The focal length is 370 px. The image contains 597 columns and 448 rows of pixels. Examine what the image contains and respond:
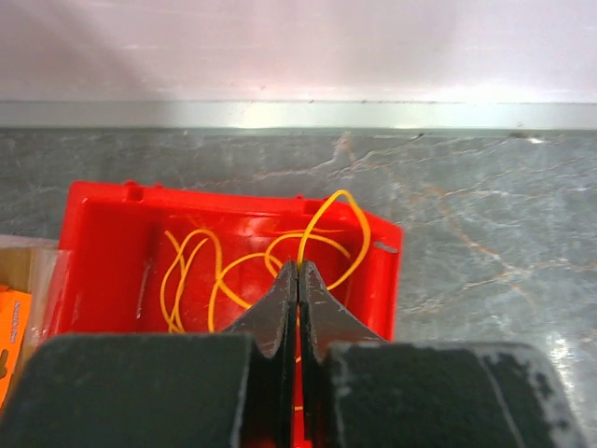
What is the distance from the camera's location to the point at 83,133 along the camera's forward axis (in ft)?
0.883

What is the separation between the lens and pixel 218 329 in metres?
0.244

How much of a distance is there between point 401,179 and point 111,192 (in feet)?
0.604

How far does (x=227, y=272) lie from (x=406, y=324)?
12.6cm

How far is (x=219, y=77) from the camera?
256mm

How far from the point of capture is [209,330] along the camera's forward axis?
0.799 feet

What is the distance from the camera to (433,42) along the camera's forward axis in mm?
216

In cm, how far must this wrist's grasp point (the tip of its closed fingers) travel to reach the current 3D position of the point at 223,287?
11.2

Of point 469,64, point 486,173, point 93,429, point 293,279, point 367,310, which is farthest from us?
point 486,173

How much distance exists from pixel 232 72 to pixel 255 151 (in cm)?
5.6

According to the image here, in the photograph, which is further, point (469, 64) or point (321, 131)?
point (321, 131)

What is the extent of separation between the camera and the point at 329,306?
9.8 cm

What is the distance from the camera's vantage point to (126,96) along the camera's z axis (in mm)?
283

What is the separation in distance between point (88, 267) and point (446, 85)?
258mm

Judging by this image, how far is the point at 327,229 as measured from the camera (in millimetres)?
211

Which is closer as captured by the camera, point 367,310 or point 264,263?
point 367,310

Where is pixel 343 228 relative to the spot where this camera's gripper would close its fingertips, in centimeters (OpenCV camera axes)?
(2.4, -1.8, 5.6)

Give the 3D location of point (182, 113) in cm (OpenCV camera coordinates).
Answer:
(-9.6, -8.8, 28.7)

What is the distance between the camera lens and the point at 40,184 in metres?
0.263

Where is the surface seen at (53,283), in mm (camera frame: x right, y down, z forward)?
(-120, 28, 174)

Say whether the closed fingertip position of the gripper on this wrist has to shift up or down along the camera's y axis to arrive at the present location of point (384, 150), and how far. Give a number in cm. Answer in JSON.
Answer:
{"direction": "up", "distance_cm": 7.3}

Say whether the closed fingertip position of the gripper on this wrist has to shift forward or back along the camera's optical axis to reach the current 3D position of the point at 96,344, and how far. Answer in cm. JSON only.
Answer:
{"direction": "back", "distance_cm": 11.6}

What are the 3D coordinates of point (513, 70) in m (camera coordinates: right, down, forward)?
(0.140, -0.103, 0.242)

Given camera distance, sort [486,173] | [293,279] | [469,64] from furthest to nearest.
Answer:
1. [486,173]
2. [469,64]
3. [293,279]

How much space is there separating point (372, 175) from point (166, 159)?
5.88 inches

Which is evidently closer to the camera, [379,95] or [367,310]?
[367,310]

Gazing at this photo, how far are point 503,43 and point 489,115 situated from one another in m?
0.063
